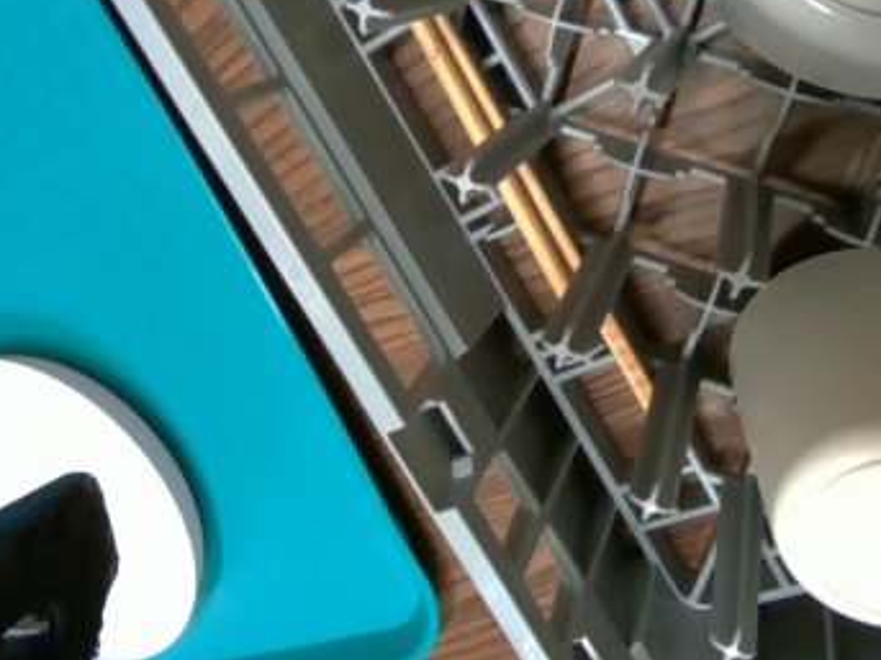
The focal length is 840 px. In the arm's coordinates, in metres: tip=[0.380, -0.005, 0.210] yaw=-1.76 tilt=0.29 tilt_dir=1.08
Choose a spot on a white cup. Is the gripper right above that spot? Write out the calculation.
White cup: at (866, 386)
Spot straight below the gripper: (677, 122)
Offset right in the picture ≈ 0.056 m
Offset up in the picture ≈ -0.036 m
Picture right, in the arm's axes = (cos(yaw), sin(yaw)) = (cos(-1.76), sin(-1.76)) = (-0.188, -0.982)
Picture up, in the arm's axes = (-sin(yaw), cos(yaw)) = (0.982, -0.188)
Move = offset right × picture right + offset up × picture up = 0.056 × (-0.188, -0.982) + (-0.036) × (0.982, -0.188) = (-0.046, -0.048) m
New position = tip + move = (0.380, -0.005) + (-0.046, -0.048) = (0.334, -0.053) m
Distance to move = √((-0.046)² + (-0.048)²) = 0.066 m
Lined up (within 0.02 m)? 0.066 ≥ 0.02, so no
